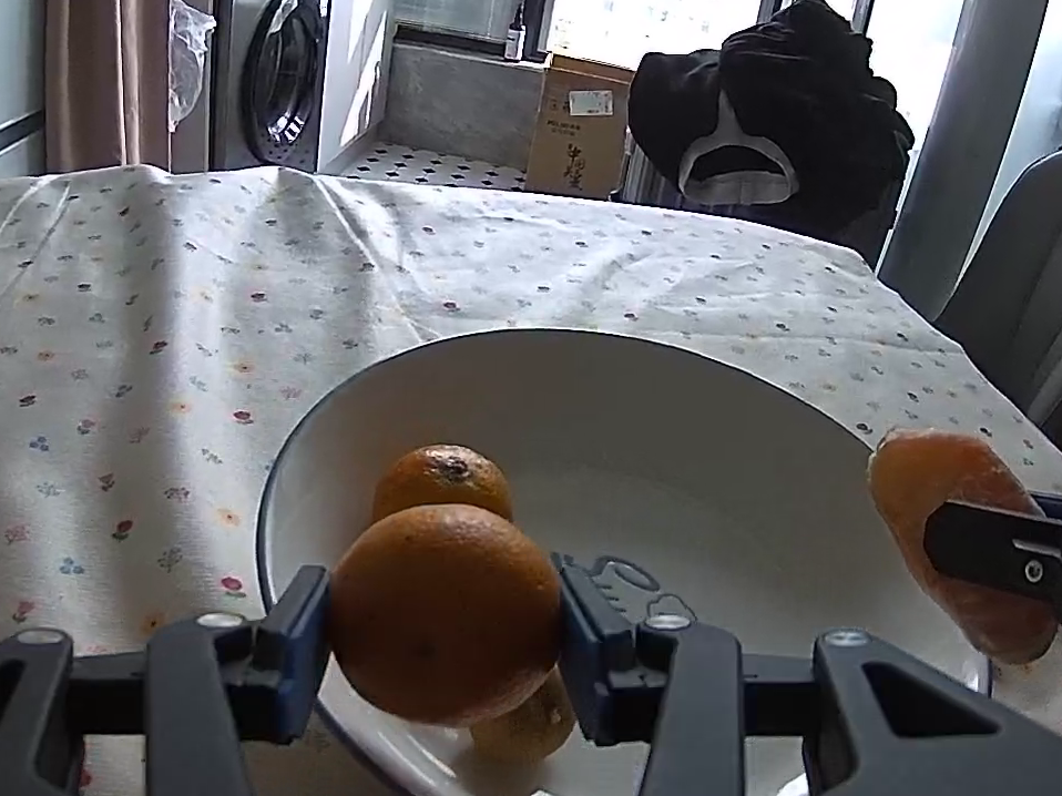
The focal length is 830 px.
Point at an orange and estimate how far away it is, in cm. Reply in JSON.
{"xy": [446, 602], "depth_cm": 12.5}
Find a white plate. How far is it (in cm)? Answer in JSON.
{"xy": [650, 457], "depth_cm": 28.0}
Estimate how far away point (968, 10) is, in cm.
100.7
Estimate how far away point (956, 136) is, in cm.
108.5
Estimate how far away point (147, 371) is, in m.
0.294
